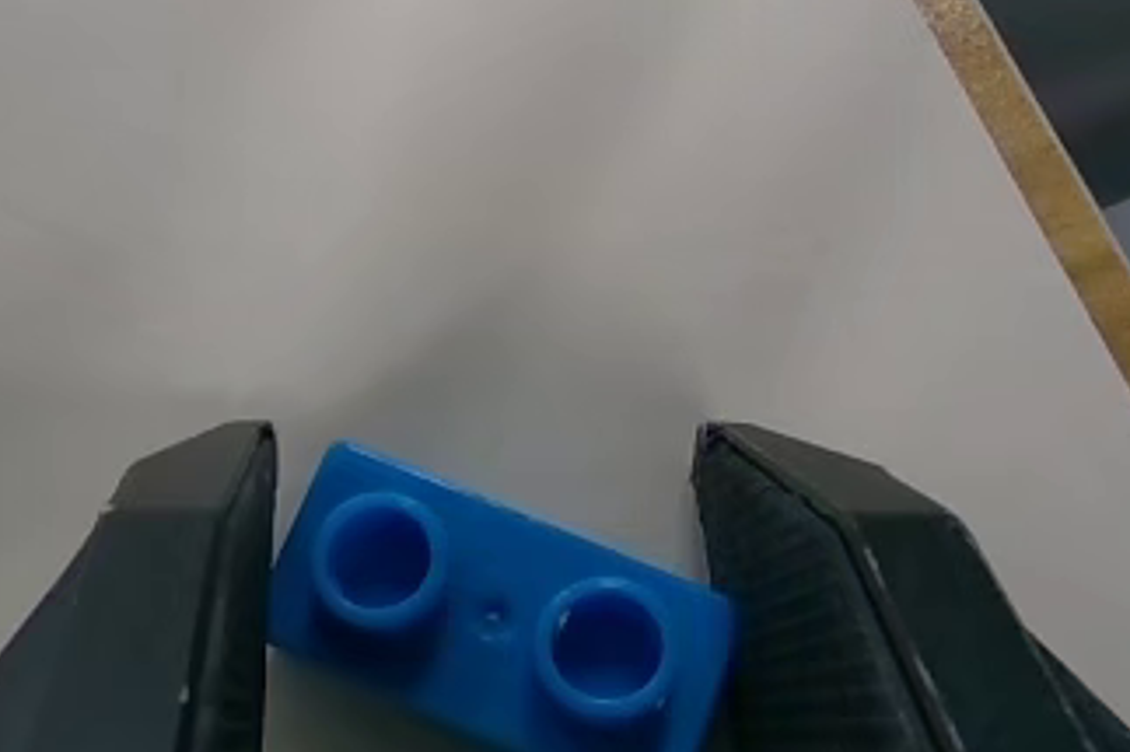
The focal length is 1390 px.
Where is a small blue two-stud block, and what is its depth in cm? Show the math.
Pixel: (502, 666)
Edges: (285, 552), (710, 722)
Span in the image = √((710 - 285)² + (722 - 552)²) = 458 px
Physical span ≈ 3.1 cm
Distance from the camera = focal length × physical span / span in the image = 1390 × 3.1 / 458 = 9.4 cm
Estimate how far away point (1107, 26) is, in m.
0.277
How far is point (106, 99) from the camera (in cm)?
12.4
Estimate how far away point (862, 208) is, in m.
0.111
